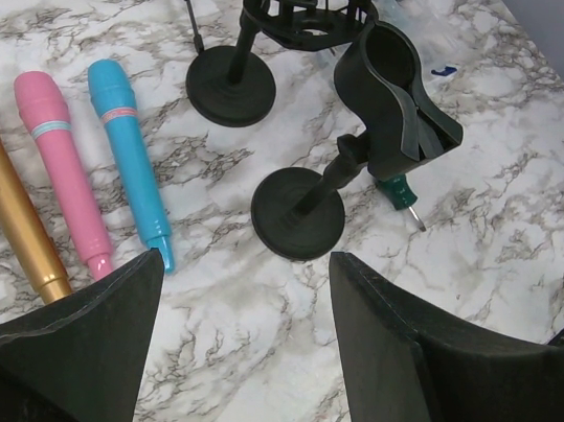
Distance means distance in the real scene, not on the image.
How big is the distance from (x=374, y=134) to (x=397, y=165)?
0.030 m

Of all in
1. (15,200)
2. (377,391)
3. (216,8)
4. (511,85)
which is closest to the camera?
(377,391)

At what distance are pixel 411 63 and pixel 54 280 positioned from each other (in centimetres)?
34.1

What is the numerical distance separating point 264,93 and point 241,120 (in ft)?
0.161

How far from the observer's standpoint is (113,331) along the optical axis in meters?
0.099

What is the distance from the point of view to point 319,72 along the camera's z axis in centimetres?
54.9

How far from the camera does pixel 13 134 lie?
41.1cm

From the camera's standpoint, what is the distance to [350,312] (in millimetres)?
121

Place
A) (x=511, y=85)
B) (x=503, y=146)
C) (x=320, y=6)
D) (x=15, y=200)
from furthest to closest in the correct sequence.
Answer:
(x=511, y=85), (x=503, y=146), (x=15, y=200), (x=320, y=6)

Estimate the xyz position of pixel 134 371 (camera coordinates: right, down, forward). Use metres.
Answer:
(-0.043, 0.046, 0.116)

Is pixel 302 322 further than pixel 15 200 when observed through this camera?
Yes

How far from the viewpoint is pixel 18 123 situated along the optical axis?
0.416m

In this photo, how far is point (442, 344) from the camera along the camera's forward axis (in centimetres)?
6.7

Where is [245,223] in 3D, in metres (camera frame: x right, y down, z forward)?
(-0.041, 0.013, 0.452)

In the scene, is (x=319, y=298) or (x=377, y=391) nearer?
(x=377, y=391)

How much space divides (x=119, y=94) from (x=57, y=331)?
1.280 ft

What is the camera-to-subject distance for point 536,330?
20.35 inches

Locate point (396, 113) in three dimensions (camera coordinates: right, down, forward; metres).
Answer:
(0.070, -0.060, 0.255)

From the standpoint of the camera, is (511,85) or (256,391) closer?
(256,391)

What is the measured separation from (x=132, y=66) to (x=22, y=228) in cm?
22.7

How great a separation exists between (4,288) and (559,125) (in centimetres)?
77.5

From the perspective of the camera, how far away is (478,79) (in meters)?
0.633

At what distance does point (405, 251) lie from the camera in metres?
0.499
